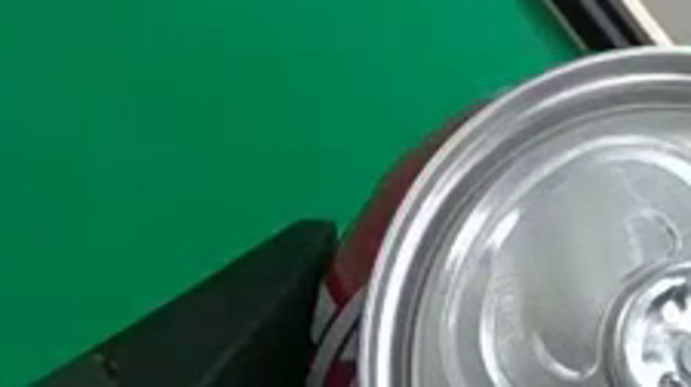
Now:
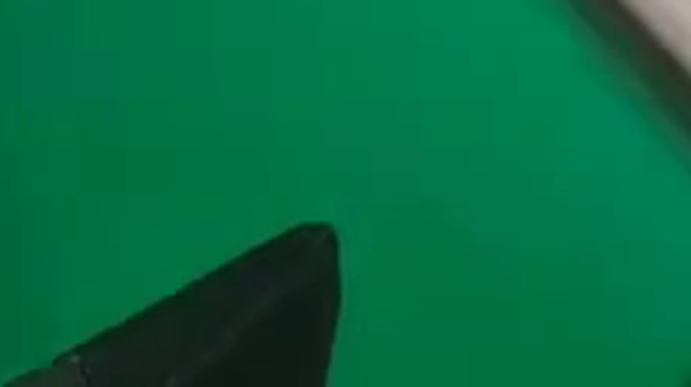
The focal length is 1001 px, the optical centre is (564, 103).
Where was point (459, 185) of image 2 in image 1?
[281, 14]
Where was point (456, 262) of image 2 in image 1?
[273, 95]
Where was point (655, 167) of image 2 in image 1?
[495, 14]
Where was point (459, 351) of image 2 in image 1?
[271, 188]
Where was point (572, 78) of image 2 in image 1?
out of view
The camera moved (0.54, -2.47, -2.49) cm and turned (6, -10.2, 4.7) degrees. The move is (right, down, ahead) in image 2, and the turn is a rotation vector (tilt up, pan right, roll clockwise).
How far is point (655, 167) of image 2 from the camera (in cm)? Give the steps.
Same point in image 1: (495, 14)
Lens distortion: small
Without the rotation = (495, 14) rotated by (-6, 10.2, -4.7) degrees = (671, 118)
Disparity in y = 118 − 167 = -49 px
Pixels from centre = 118 − 103 = 15 px
Depth = (focal length × move down − pixels from centre × move ahead) / disparity = (1001 × (-2.47) − 15 × (-2.49)) / (-49) = (-2472.47 − (-37.35)) / (-49) = -2435.12 / (-49) = 49.7 cm
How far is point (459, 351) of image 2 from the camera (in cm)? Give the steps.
Same point in image 1: (271, 188)
Lens distortion: small
Without the rotation = (271, 188) rotated by (-6, 10.2, -4.7) degrees = (466, 306)
Disparity in y = 306 − 351 = -45 px
Pixels from centre = 306 − 103 = 203 px
Depth = (focal length × move down − pixels from centre × move ahead) / disparity = (1001 × (-2.47) − 203 × (-2.49)) / (-45) = (-2472.47 − (-505.47)) / (-45) = -1967 / (-45) = 43.7 cm
